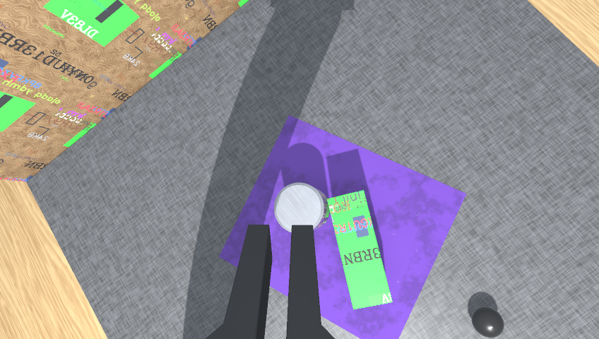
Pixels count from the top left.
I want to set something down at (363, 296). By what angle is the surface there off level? Around 0 degrees.
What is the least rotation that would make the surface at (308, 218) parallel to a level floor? Around 0 degrees.
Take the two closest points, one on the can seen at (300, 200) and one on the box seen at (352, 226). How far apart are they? Around 6 mm.
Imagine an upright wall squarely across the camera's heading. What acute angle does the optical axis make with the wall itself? Around 13 degrees.
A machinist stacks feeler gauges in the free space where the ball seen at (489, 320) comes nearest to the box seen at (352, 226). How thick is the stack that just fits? Around 128 mm.
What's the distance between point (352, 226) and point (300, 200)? Around 82 mm.
